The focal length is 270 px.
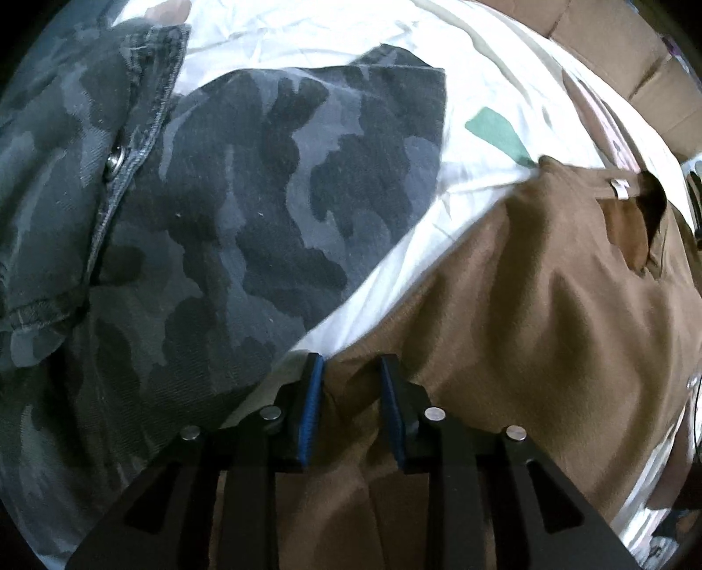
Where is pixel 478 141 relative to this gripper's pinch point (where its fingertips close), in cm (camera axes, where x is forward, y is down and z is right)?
(0.1, -12.8, 7.8)

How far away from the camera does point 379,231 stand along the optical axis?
113 millimetres

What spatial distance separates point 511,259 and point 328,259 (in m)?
0.095

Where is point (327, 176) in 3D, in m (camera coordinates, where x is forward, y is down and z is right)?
(0.108, -0.051, -0.010)

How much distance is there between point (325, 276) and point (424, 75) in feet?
0.497

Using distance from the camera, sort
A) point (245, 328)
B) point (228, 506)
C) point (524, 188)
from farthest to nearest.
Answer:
point (524, 188), point (245, 328), point (228, 506)

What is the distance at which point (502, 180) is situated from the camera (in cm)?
13.0

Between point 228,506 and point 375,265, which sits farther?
point 375,265

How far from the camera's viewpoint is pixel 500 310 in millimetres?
121

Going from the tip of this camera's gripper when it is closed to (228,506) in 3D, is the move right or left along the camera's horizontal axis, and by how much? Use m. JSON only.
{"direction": "left", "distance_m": 0.026}

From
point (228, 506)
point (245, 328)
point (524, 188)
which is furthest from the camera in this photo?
point (524, 188)

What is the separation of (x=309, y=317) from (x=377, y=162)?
0.250 ft

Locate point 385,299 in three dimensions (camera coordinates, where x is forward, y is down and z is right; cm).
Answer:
(11.5, 0.2, 1.5)

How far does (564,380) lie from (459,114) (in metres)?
0.171

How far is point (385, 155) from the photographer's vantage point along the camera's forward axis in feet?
0.378

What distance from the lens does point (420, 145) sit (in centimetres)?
12.2

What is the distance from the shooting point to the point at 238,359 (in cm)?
10.0

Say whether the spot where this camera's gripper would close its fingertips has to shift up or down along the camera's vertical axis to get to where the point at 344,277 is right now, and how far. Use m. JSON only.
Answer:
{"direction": "up", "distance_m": 0.042}

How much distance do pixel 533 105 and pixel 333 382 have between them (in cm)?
25.3

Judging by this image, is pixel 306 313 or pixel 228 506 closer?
pixel 228 506

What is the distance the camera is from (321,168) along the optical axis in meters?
0.108

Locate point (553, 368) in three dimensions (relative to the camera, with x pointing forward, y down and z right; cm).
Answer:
(11.2, 3.9, 10.9)

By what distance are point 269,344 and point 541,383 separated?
0.136m

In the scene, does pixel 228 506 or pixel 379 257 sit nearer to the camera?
pixel 228 506

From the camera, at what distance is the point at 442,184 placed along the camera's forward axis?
0.403ft

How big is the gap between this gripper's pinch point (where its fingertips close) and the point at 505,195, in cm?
13.2

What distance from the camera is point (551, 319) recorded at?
0.392 ft
